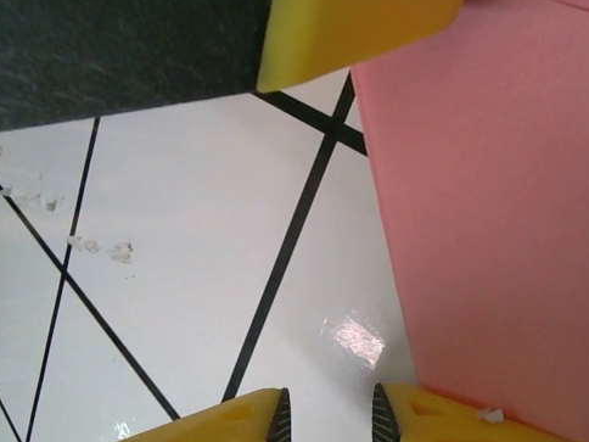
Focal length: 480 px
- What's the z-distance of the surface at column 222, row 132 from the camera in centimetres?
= 13.0
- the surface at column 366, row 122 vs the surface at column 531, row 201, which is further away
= surface at column 366, row 122
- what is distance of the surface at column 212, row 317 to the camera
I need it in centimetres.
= 13.5
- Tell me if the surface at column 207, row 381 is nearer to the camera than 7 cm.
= no
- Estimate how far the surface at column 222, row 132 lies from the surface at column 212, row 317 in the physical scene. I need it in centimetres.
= 5.1
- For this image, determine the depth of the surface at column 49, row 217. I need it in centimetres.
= 20.4
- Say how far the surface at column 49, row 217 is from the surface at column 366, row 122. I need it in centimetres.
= 15.7
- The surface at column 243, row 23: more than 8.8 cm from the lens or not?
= no
